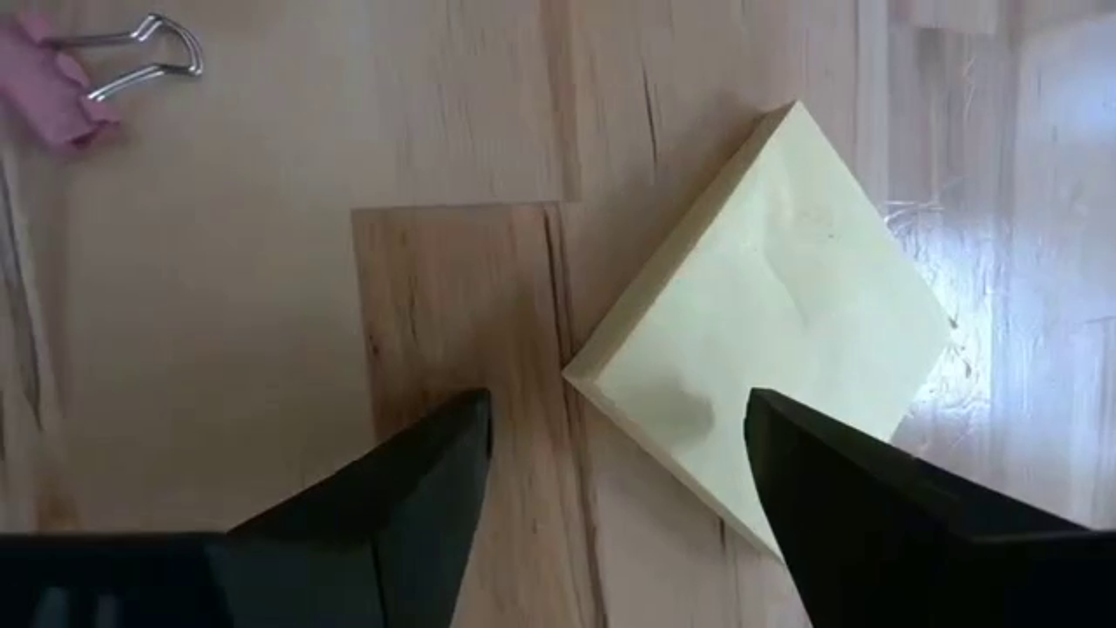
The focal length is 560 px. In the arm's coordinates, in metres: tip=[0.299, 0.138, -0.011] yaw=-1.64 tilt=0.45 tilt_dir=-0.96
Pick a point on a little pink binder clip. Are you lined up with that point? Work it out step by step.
Little pink binder clip: at (79, 79)
Going straight down, the gripper lands at: (622, 412)
Error right in the image ≈ -0.082 m
Error up in the image ≈ 0.053 m
Image right, in the arm's axes = (cos(yaw), sin(yaw)) = (cos(-1.64), sin(-1.64)) = (-0.069, -0.998)
Image up, in the arm's axes = (-sin(yaw), cos(yaw)) = (0.998, -0.069)
Move = error right × image right + error up × image up = -0.082 × (-0.069, -0.998) + 0.053 × (0.998, -0.069) = (0.059, 0.078) m
New position = tip + move = (0.299, 0.138) + (0.059, 0.078) = (0.358, 0.216) m
Distance to move = √(0.059² + 0.078²) = 0.098 m
Lined up (within 0.02 m)? 0.098 ≥ 0.02, so no
